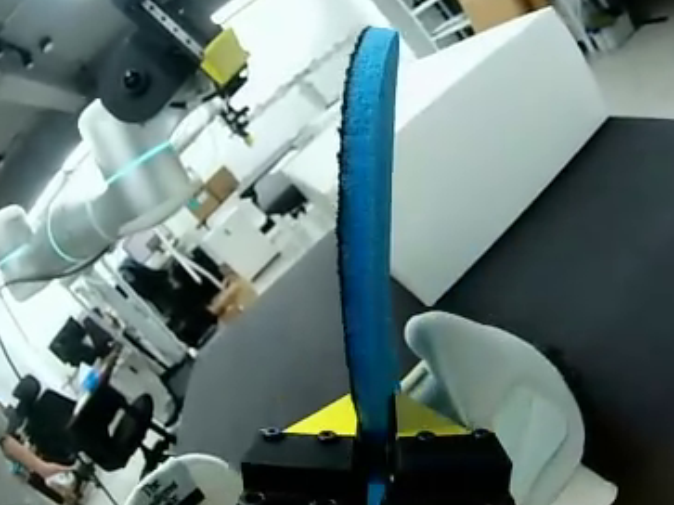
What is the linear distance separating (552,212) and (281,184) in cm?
145.9

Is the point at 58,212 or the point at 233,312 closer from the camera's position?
the point at 58,212

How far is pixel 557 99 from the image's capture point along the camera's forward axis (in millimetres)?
322

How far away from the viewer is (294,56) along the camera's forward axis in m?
4.353

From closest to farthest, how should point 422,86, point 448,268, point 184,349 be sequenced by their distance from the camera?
point 448,268
point 422,86
point 184,349

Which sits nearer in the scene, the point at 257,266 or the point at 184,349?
the point at 184,349

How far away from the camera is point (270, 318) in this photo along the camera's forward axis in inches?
23.77

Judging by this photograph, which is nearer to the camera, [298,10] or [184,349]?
[184,349]

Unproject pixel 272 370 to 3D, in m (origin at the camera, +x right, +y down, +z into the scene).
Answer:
(-0.083, 0.146, 0.472)

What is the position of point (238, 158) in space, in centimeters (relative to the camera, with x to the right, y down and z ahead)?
(-114.0, -106.5, 433.1)

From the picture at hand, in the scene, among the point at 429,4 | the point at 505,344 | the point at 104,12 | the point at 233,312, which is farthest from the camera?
the point at 429,4

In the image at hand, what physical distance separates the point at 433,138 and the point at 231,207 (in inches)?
154.80

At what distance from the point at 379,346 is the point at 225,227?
3782 mm

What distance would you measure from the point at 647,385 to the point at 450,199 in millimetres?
217

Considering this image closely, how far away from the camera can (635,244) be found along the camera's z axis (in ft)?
0.725

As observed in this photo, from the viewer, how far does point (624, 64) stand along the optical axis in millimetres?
1943

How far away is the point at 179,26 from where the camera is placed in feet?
0.835

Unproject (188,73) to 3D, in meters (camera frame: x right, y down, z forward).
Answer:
(-0.129, -0.150, 0.293)

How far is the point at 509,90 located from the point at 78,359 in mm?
5590

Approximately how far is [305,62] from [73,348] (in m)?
4.726

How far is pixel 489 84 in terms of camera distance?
0.300 meters

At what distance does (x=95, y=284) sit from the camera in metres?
1.832

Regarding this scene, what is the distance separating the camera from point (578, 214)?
289 mm
